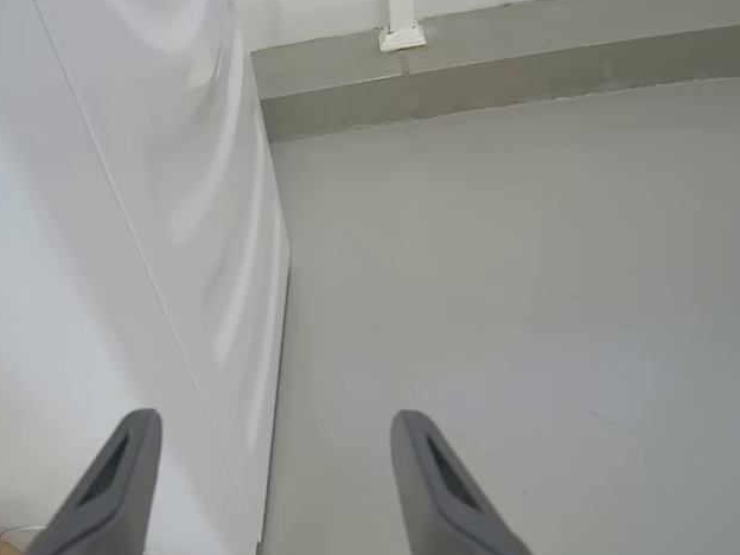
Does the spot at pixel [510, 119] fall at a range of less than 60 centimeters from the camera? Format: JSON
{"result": false}
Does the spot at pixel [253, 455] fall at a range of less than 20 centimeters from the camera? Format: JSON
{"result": false}
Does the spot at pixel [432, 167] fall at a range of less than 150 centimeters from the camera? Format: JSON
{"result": true}
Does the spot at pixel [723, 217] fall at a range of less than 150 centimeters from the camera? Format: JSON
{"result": true}
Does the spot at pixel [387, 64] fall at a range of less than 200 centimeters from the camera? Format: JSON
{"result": true}
